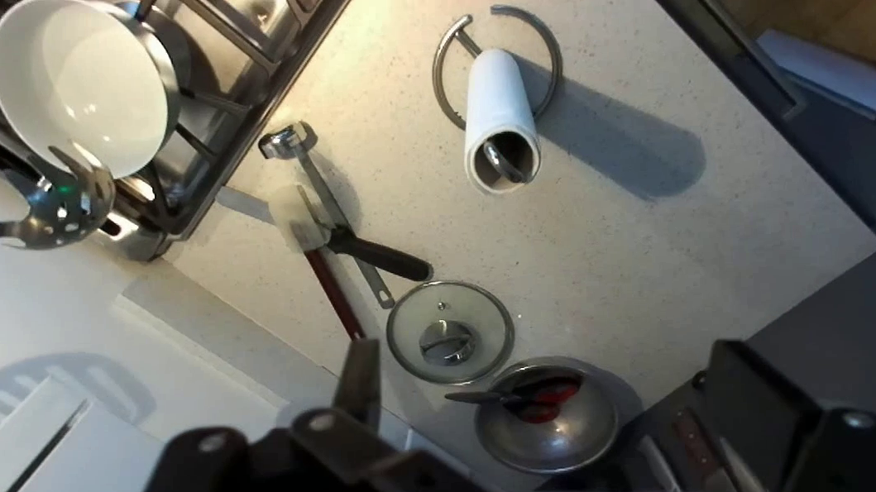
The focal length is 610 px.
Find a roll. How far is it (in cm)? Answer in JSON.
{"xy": [505, 160], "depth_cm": 40.8}
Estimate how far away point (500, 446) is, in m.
0.867
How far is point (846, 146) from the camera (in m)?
0.898
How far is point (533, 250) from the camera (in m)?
0.774
